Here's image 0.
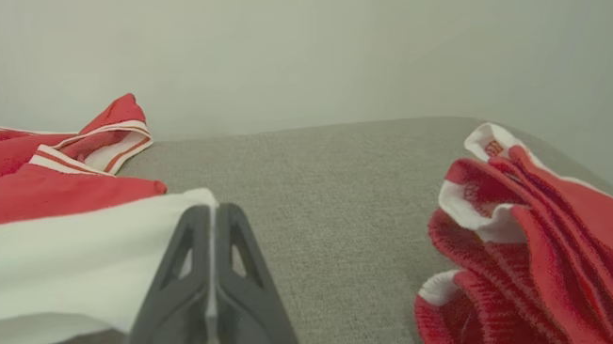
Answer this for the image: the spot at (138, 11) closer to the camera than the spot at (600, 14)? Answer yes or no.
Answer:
yes
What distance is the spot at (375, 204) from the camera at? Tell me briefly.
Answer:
Close to 0.277 m.
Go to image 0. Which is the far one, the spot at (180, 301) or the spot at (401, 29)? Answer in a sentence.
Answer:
I'd go with the spot at (401, 29).
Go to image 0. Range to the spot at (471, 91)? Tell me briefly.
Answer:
Depth: 0.565 m.
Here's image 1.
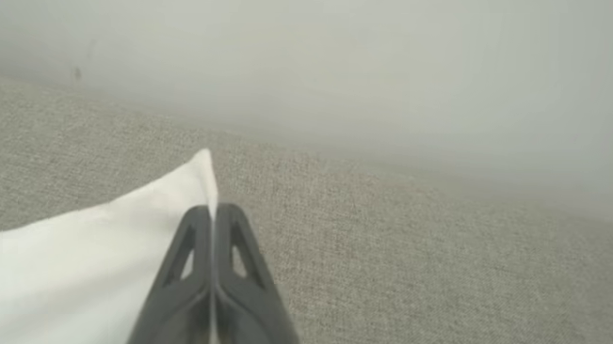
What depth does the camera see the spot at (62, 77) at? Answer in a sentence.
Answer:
It's roughly 0.370 m from the lens.
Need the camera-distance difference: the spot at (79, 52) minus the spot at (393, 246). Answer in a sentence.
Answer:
I'd say 0.164 m.
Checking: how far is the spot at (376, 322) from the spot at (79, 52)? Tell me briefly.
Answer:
Approximately 0.321 m.
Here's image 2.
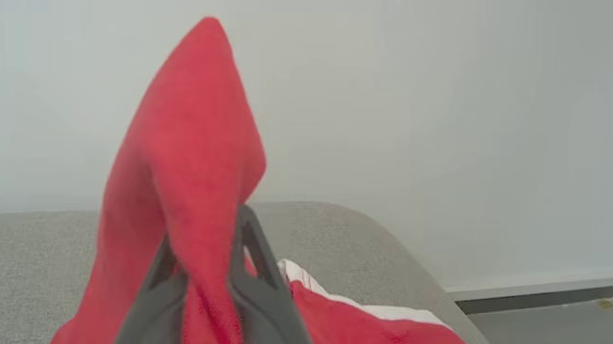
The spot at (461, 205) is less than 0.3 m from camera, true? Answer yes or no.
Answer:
no
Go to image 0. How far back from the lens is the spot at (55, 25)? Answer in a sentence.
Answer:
It's about 0.435 m away.
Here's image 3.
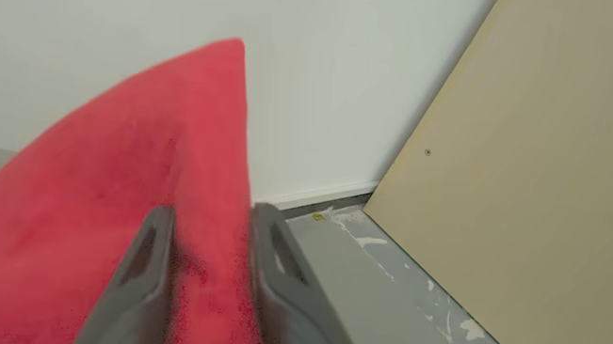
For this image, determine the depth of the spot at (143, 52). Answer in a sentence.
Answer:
It's roughly 0.507 m from the lens.
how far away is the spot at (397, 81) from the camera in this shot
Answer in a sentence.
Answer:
The camera is 0.805 m from the spot at (397, 81).
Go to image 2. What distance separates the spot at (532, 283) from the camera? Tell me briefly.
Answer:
Looks like 0.842 m.
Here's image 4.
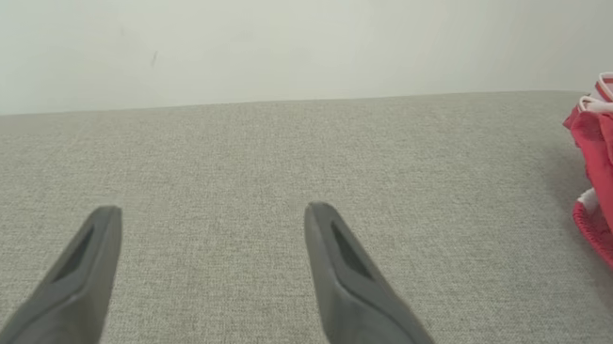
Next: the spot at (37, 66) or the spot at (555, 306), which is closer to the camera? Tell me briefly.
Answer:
Closer: the spot at (555, 306)
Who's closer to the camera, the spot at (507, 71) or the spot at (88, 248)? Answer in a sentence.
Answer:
Pretty sure it's the spot at (88, 248).
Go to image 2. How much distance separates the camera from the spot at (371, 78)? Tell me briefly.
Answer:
Somewhere near 0.598 m.
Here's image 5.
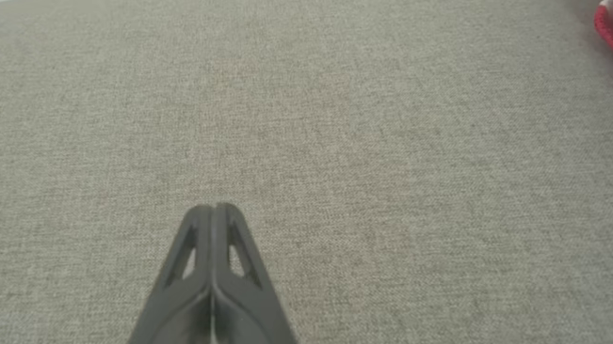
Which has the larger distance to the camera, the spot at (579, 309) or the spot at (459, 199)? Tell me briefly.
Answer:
Probably the spot at (459, 199).
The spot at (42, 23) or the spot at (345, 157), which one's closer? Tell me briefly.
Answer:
Closer: the spot at (345, 157)
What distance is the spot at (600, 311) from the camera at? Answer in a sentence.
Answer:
That's 0.146 m.
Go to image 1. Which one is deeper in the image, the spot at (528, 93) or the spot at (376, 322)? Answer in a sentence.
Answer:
The spot at (528, 93) is more distant.
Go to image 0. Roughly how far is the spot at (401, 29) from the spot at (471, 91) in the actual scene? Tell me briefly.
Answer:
0.115 m or so.
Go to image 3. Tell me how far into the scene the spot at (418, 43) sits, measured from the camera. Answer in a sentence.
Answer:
I'd say 0.776 m.
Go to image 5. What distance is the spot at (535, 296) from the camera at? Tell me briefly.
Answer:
0.148 m or so.
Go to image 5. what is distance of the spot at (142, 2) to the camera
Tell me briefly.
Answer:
Somewhere near 0.318 m.
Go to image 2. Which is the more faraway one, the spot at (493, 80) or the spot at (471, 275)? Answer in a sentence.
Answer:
The spot at (471, 275) is farther.
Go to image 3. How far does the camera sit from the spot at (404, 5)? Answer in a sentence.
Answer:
It's about 0.700 m away.
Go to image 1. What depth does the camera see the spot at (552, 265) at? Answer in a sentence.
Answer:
I'd say 0.209 m.
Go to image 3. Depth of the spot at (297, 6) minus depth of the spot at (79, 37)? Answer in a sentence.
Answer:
That's about 0.134 m.
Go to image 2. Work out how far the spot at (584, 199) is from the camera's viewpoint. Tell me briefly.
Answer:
Around 0.786 m.
